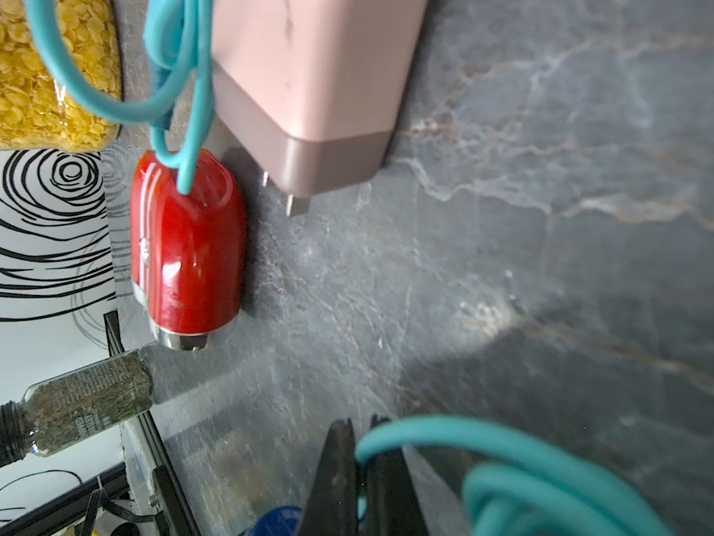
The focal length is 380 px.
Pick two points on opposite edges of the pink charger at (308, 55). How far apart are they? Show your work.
Physical size ≈ 4.2 cm
Opposite edges: (213, 31), (405, 81)
Size in pixels = √((405 − 213)² + (81 − 31)²) = 198 px
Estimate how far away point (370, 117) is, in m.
0.07
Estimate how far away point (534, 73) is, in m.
0.06
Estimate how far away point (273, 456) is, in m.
0.17
